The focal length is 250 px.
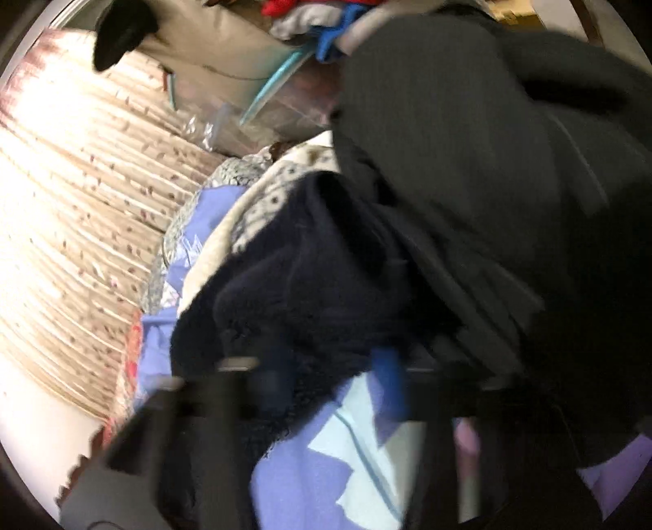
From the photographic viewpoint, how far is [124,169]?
98.5cm

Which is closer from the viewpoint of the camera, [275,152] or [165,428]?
[165,428]

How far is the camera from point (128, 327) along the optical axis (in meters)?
1.102

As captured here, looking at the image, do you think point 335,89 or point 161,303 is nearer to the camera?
point 335,89

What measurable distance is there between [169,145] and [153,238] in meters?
0.535

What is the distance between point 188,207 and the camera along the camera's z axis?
70.1cm

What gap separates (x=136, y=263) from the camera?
1.111 metres

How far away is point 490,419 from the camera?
5.1 cm

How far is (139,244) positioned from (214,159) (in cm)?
64.9

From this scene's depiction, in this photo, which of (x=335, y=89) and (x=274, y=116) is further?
(x=274, y=116)

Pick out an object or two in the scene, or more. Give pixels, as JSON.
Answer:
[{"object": "fleece", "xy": [310, 294]}, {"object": "dark sleeve", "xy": [469, 163]}]

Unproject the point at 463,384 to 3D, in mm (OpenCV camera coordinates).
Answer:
(45, 42, 68)

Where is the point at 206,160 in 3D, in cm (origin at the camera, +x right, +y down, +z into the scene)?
(-70.6, -57.4, 124.3)

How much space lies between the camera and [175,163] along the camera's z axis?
3.763ft

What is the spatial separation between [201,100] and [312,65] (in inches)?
26.33

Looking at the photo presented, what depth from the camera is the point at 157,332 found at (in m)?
0.588

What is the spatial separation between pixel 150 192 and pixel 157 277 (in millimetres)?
807

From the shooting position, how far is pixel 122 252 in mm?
1057
